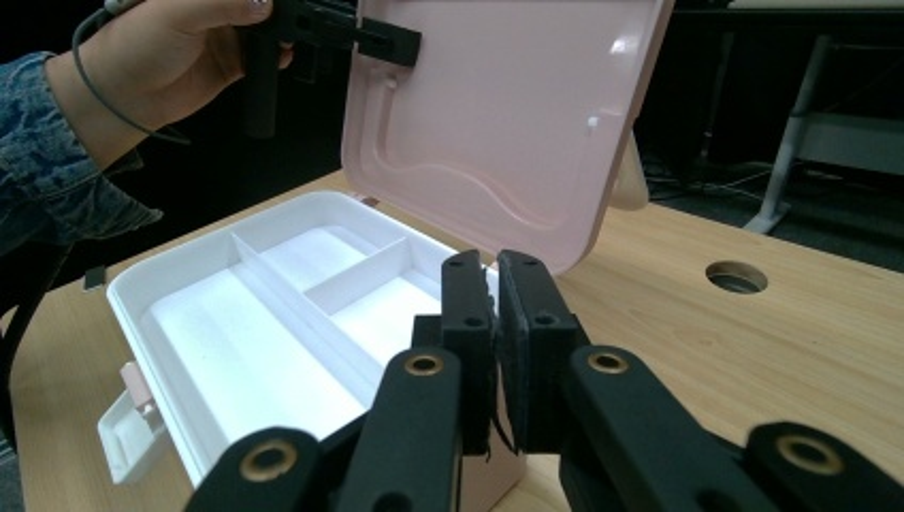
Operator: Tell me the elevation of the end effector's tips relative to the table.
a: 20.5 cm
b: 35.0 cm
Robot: a: 20.5 cm
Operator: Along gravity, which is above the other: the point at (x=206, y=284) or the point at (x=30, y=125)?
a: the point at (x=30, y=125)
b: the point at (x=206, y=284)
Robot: a: the point at (x=30, y=125)
